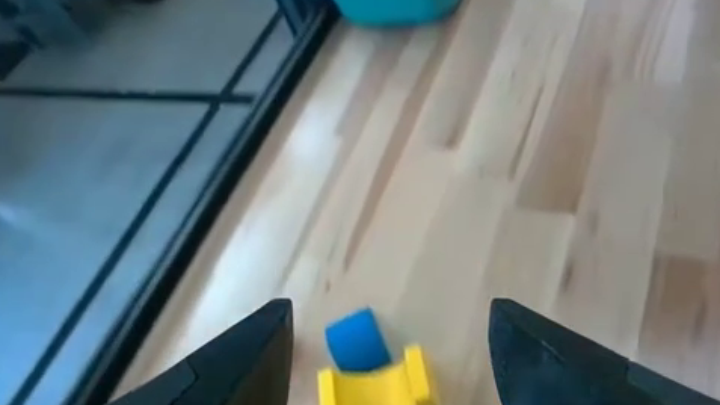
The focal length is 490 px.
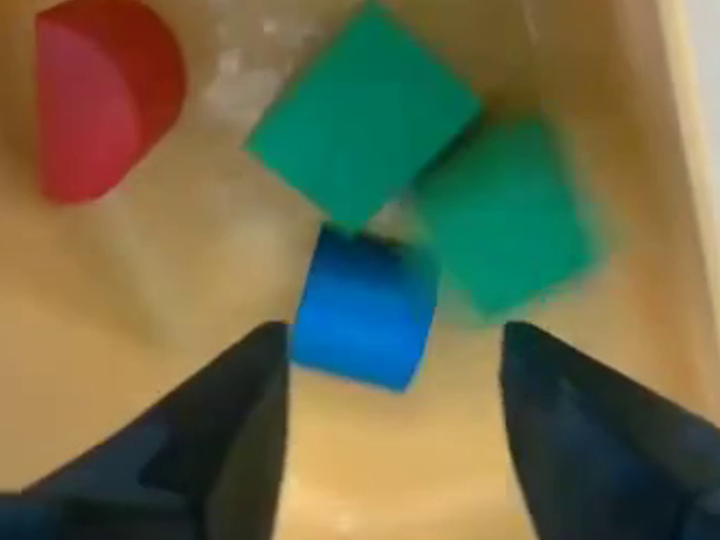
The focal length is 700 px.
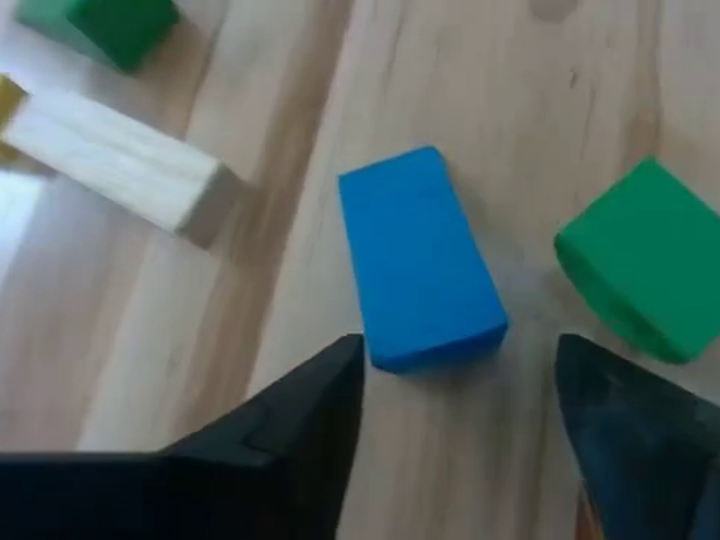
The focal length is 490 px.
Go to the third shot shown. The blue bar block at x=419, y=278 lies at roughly eleven centimetres from the camera.
